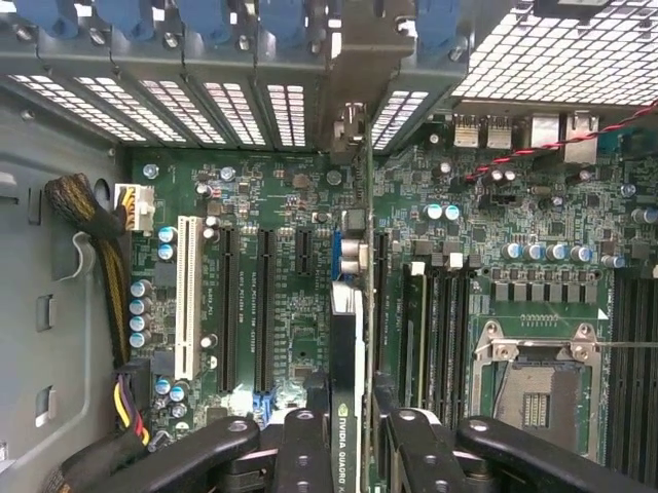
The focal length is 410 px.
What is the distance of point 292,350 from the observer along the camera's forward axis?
0.22m

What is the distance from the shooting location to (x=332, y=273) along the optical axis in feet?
0.73

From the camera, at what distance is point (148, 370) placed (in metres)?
0.22

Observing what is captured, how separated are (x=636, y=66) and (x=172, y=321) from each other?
0.788ft

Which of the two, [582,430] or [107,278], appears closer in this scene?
[107,278]

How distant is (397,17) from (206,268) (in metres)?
0.16

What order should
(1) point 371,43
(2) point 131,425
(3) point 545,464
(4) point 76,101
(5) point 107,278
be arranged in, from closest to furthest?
(3) point 545,464 → (1) point 371,43 → (4) point 76,101 → (2) point 131,425 → (5) point 107,278

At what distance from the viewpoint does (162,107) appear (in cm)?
15.2

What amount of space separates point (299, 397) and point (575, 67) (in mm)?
202

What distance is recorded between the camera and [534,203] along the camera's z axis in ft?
0.75

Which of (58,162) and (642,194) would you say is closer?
(58,162)

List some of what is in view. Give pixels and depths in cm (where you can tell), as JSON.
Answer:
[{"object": "motherboard", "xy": [279, 216], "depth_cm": 22.3}, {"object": "gpu", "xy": [346, 340]}]

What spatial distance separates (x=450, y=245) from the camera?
8.77 inches

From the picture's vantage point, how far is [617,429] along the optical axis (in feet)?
0.77

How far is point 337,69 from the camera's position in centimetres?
11.7

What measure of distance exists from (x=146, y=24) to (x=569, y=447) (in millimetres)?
285

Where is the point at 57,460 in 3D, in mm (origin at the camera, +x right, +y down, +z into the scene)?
(-115, 89, 170)

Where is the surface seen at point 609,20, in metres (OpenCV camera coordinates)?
(0.086, -0.071, 0.123)
